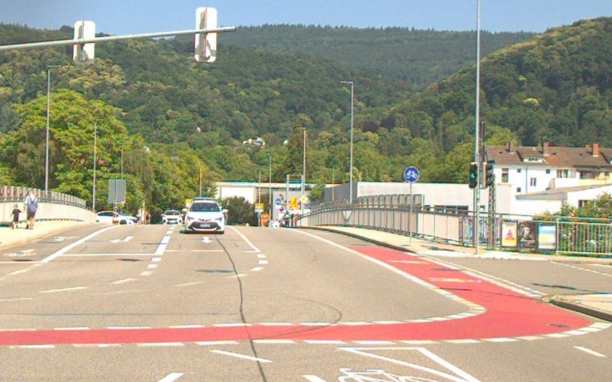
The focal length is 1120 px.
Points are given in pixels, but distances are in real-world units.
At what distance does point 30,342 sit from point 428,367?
446 cm

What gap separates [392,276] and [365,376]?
54.4ft

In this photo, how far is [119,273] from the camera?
1030 inches

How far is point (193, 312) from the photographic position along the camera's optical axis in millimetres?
16607

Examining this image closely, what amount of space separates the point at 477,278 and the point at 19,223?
27.3 m

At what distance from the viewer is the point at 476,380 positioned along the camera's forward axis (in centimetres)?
1077

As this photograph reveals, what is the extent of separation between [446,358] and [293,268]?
1675 centimetres

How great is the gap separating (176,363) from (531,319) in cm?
833

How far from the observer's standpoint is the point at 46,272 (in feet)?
86.1

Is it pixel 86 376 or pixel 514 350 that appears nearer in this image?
pixel 86 376

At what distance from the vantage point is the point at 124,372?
10.4 metres

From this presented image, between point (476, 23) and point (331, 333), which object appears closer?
point (331, 333)

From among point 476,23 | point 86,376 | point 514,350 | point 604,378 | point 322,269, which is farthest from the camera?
point 476,23

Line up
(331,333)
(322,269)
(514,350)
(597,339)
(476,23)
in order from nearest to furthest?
(514,350)
(331,333)
(597,339)
(322,269)
(476,23)

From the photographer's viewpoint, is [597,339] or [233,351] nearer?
[233,351]

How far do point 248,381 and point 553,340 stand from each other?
630 centimetres

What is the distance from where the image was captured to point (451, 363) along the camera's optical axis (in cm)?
1195

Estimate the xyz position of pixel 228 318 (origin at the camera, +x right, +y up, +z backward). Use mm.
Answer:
(-1093, -1705, -15738)

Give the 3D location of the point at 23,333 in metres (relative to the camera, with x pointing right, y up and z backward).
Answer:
(-3.41, -1.65, -13.36)

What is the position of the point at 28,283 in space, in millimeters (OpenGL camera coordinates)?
(-5664, -1791, -22505)

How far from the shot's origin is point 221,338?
13218 millimetres

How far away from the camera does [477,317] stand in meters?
17.6

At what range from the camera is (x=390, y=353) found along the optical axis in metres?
12.6
